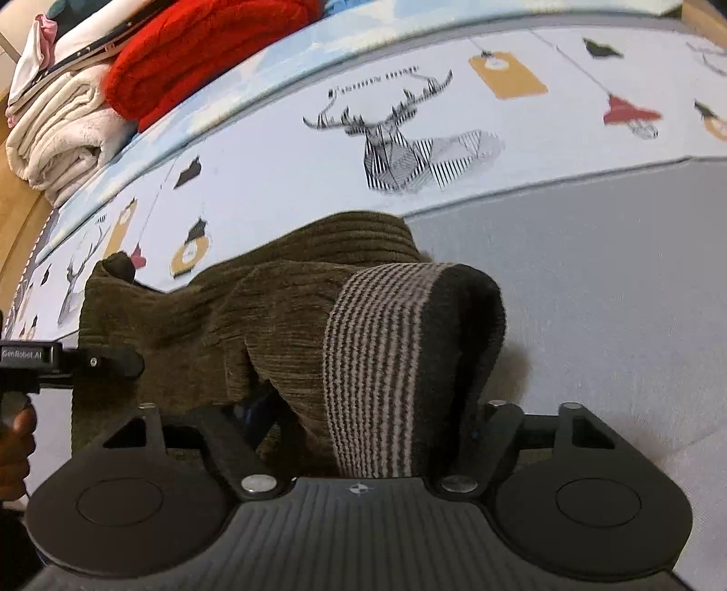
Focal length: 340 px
Q1. Between the stag at column 395, row 146 and the red knit at column 196, row 55, which is nearer the lens? Answer in a sentence.
A1. Looking at the red knit at column 196, row 55 and the stag at column 395, row 146, the camera sits closer to the stag.

Q2. Camera-to-grey sheet at column 614, row 282 range? Round it. Answer in a sentence.
A2. The depth at the grey sheet at column 614, row 282 is 17 centimeters.

Q3. What's the distance to point column 356, row 84 from the camera position? Round it. Answer in a sentence.
A3. The depth of point column 356, row 84 is 37 centimeters.

Q4. What is the distance between the camera and point column 383, row 167? Round it. Answer in a sentence.
A4. In this image, the depth of point column 383, row 167 is roughly 28 centimeters.

Q5. What's the range from the camera to point column 419, row 156? Round it. Answer in a sentence.
A5. The depth of point column 419, row 156 is 27 centimeters.

Q6. Tell me the distance from the viewpoint to point column 379, row 257. Round it. Answer in a sentence.
A6. In this image, the depth of point column 379, row 257 is roughly 16 centimeters.

Q7. Please determine how far apart the stag at column 395, row 146 and the red knit at column 196, row 55 are. Round it. Answer in a sentence.
A7. distance from the stag at column 395, row 146 to the red knit at column 196, row 55 is roughly 65 centimeters

Q8. Relative to point column 614, row 469, how far back does point column 443, row 83 sit? Round it. Answer in a sentence.
A8. The camera's distance to point column 443, row 83 is greater than its distance to point column 614, row 469 by 26 centimeters.

